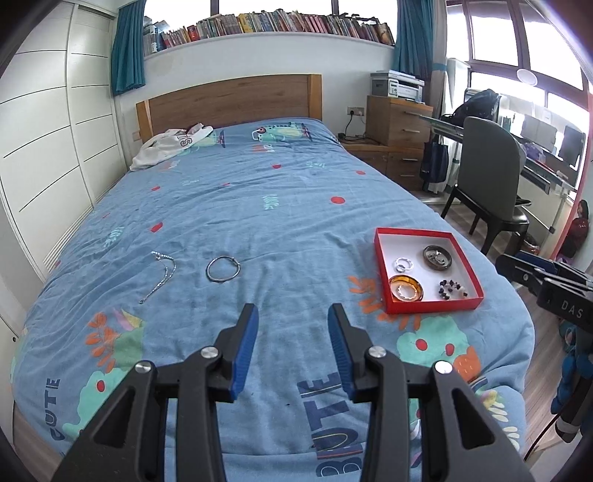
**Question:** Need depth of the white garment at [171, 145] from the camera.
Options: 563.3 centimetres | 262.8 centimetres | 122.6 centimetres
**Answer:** 122.6 centimetres

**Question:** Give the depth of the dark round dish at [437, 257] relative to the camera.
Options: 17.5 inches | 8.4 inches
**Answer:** 17.5 inches

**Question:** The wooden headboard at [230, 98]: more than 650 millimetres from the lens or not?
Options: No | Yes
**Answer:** Yes

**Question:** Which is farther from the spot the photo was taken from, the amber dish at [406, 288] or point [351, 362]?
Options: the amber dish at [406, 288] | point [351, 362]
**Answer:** the amber dish at [406, 288]

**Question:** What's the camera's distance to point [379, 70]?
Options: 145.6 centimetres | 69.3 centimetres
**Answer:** 145.6 centimetres

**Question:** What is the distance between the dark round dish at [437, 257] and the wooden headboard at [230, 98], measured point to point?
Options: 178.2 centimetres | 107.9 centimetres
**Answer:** 178.2 centimetres

